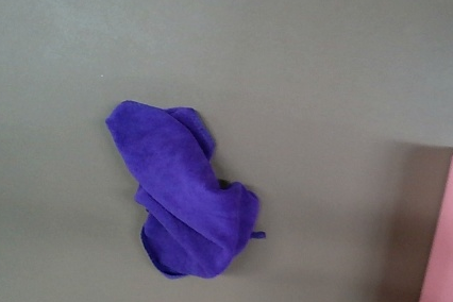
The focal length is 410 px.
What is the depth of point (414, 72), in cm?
42.1
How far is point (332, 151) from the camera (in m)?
0.436
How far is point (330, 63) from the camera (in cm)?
41.7
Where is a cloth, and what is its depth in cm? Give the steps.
Location: (199, 224)
Edge pixels: (166, 109), (216, 274)
Size in pixels = √((216 − 166)² + (274 − 109)²) = 172 px
True size ≈ 16.7 cm
Distance from the camera = focal length × true size ÷ size in pixels = 410 × 16.7 ÷ 172 = 39.8 cm
